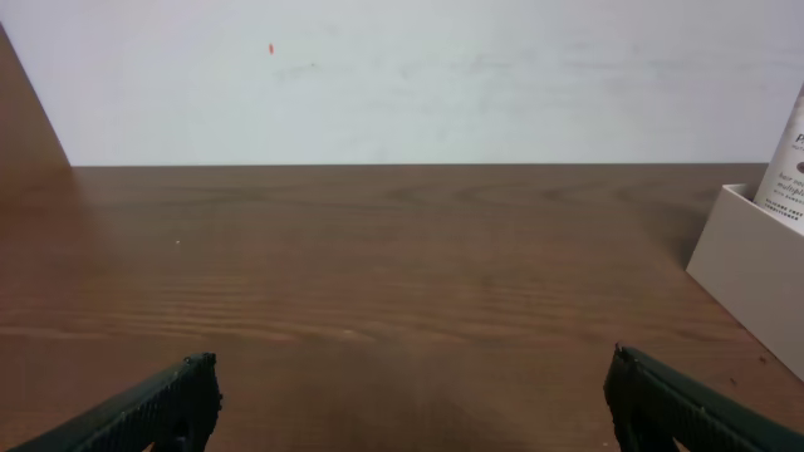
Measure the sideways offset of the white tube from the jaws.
right by 274 millimeters
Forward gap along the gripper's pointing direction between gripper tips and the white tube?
205 millimeters
